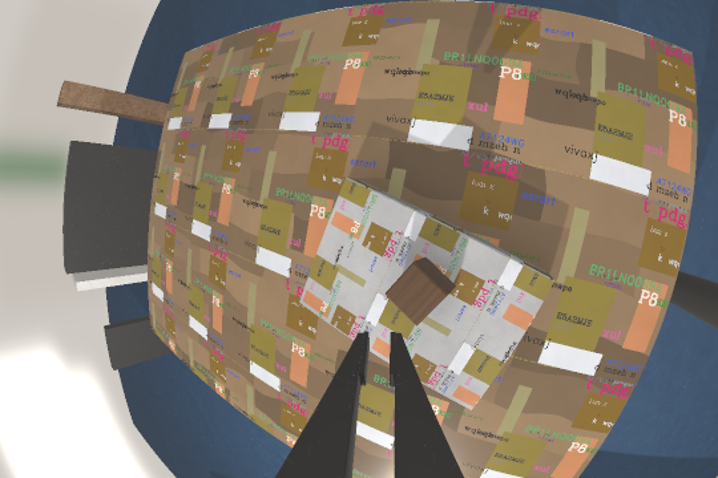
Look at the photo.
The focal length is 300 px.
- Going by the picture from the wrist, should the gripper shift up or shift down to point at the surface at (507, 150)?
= up
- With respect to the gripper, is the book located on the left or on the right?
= right
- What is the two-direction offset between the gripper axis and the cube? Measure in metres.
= right 0.023, up 0.003
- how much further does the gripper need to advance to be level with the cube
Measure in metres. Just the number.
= 0.041
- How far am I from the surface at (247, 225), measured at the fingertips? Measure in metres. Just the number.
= 0.248
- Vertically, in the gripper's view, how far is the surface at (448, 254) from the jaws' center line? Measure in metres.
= up 0.013
